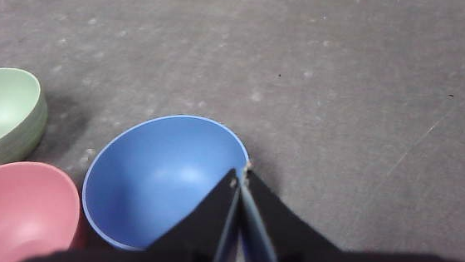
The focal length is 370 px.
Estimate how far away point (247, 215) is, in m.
0.11
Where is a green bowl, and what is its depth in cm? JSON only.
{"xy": [7, 102], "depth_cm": 47.8}
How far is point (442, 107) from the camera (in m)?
0.47
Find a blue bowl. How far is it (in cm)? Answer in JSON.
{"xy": [154, 173], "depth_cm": 40.3}
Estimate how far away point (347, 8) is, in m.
0.67
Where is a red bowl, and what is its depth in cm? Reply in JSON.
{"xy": [24, 208], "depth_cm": 38.4}
